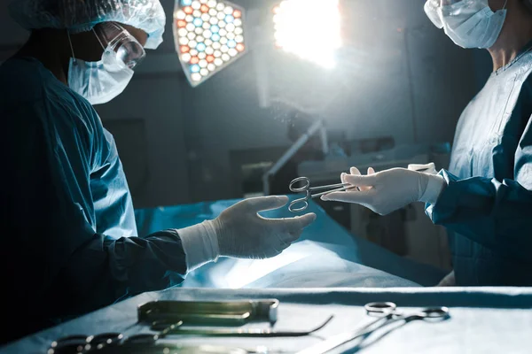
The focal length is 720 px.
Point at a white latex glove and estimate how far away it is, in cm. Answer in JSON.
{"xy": [389, 189], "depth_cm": 126.2}
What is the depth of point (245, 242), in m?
1.185
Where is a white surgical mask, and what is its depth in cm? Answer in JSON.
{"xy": [99, 77], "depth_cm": 141.9}
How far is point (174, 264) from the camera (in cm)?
111.5
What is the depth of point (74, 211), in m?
1.076
